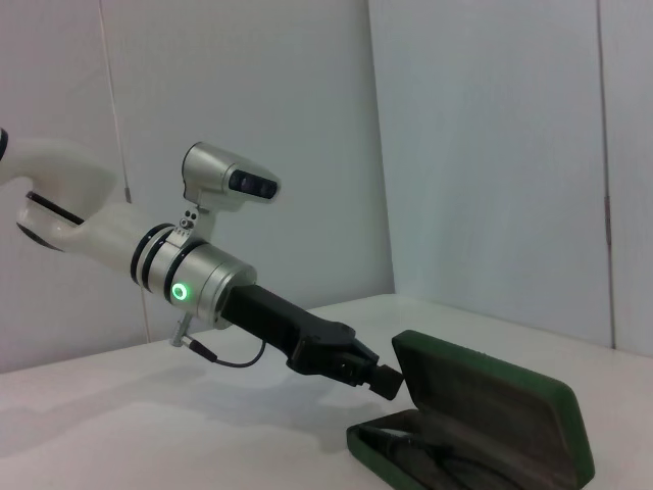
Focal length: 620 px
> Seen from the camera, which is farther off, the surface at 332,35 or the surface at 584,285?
surface at 332,35
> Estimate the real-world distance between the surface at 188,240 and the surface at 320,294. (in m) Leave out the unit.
0.495
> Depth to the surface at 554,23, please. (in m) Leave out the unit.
0.600
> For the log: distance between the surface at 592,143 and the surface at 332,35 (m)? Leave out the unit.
0.453
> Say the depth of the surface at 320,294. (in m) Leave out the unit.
0.943
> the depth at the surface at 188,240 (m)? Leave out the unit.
0.462
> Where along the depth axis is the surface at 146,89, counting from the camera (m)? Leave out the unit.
0.789
